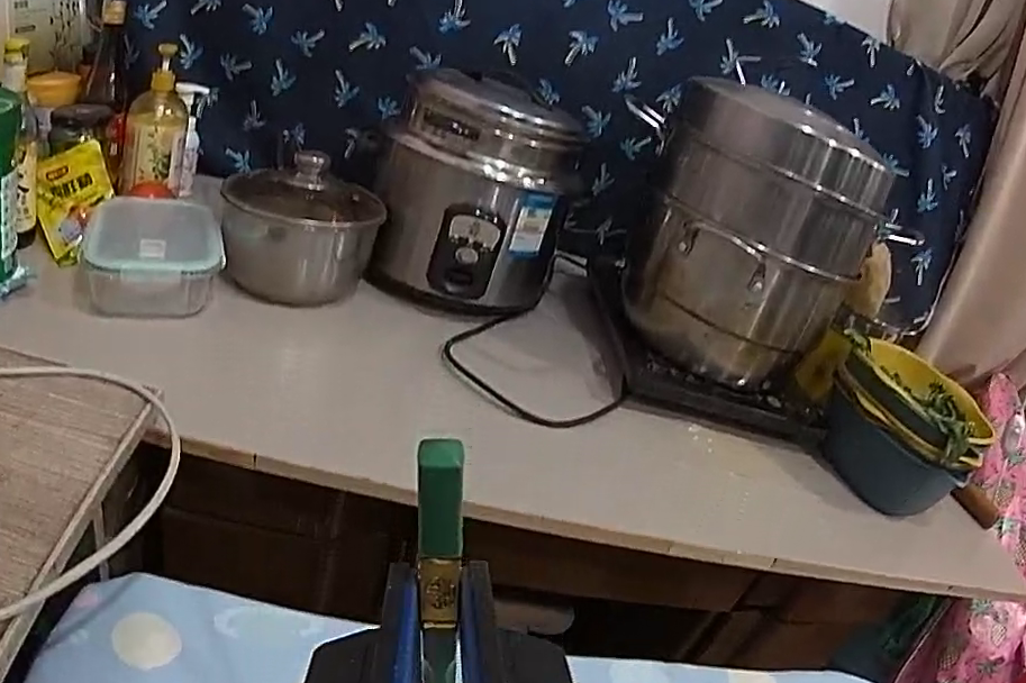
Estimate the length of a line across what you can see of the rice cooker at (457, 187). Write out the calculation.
Actual span ~ 21.9 cm
Opposite edges: (380, 168), (564, 215)
Span in the image = sqrt((564 - 380)**2 + (215 - 168)**2) = 190 px
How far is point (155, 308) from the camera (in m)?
0.638
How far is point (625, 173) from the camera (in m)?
0.985
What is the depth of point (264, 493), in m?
0.696
